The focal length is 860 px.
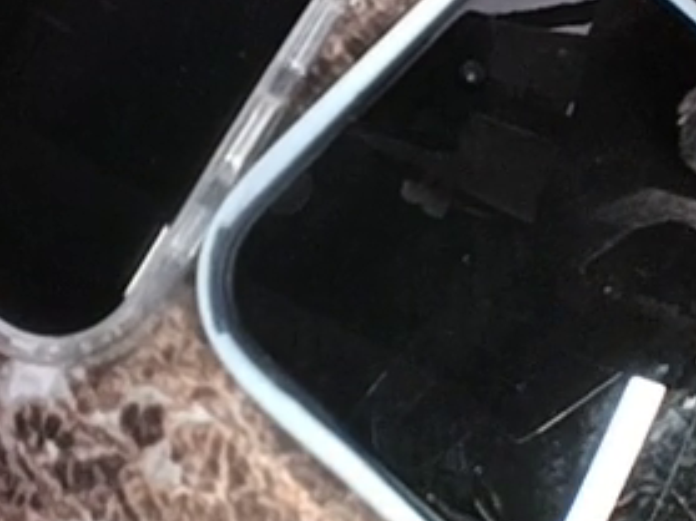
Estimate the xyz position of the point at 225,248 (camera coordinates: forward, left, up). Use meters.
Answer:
(0.098, 0.014, 0.001)

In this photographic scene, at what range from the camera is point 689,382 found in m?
0.096

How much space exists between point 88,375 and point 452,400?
4.5 centimetres

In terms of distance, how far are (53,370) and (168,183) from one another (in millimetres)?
28

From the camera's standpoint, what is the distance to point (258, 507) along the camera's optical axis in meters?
0.103

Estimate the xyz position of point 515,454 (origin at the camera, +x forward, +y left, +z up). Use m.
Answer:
(0.094, -0.019, -0.022)

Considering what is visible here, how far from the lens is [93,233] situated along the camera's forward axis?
100 mm

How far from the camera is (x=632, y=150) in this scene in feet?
0.332

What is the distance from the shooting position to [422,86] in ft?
0.336

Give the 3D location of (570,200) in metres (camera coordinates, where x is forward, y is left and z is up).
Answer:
(0.100, -0.027, 0.007)

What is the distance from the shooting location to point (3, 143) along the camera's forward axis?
0.333ft

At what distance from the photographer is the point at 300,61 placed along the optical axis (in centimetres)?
10.4

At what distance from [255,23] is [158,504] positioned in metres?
0.062

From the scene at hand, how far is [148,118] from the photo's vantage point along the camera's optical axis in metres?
0.103

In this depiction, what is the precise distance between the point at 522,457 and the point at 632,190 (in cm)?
3.5

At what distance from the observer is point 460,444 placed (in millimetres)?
94

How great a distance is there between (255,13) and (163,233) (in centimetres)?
3.1

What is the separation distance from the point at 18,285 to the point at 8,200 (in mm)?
11
